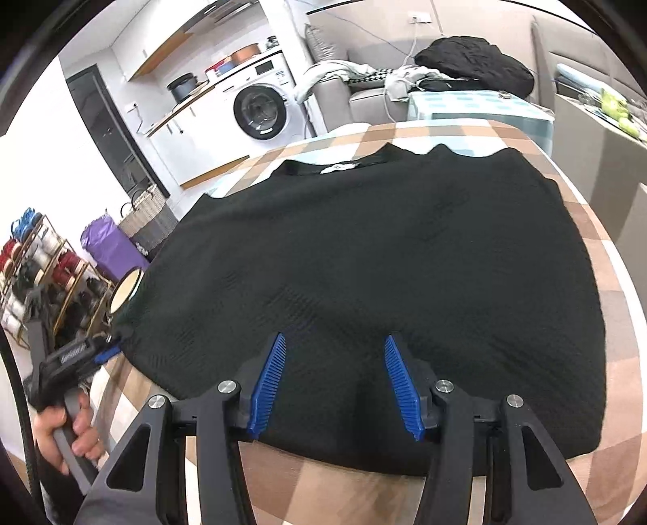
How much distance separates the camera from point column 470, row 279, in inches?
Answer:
6.7 in
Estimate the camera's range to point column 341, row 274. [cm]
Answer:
21.1 cm
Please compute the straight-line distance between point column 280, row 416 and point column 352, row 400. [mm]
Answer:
50 mm
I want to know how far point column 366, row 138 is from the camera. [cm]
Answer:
43.0 cm
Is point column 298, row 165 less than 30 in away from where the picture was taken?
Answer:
yes
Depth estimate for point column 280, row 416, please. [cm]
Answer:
14.6 cm
